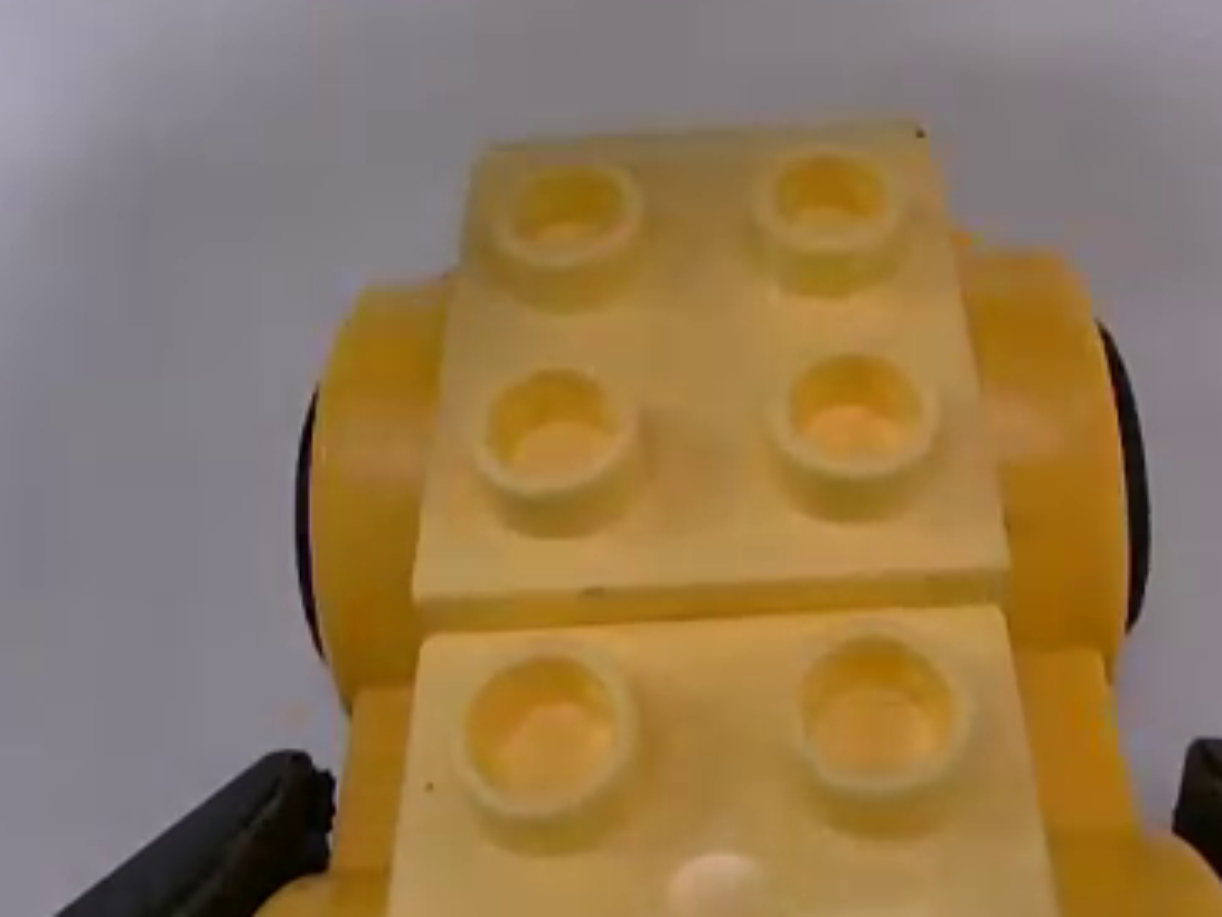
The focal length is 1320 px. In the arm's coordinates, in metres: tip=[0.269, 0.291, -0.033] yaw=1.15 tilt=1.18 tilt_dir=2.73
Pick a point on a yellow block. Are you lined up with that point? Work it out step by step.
Yellow block: pixel (723, 861)
Spot straight below the gripper: (755, 824)
Offset right in the image ≈ -0.001 m
Offset up in the image ≈ -0.016 m
Image right, in the arm's axes = (cos(yaw), sin(yaw)) = (cos(1.15), sin(1.15)) = (0.408, 0.913)
Image up, in the arm's axes = (-sin(yaw), cos(yaw)) = (-0.913, 0.408)
Move = offset right × image right + offset up × image up = -0.001 × (0.408, 0.913) + (-0.016) × (-0.913, 0.408) = (0.014, -0.007) m
Goal = tip + move = (0.269, 0.291) + (0.014, -0.007) = (0.283, 0.284) m
Length of the move = √(0.014² + (-0.007)²) = 0.016 m
Lined up (within 0.02 m)? 0.016 < 0.02, so yes
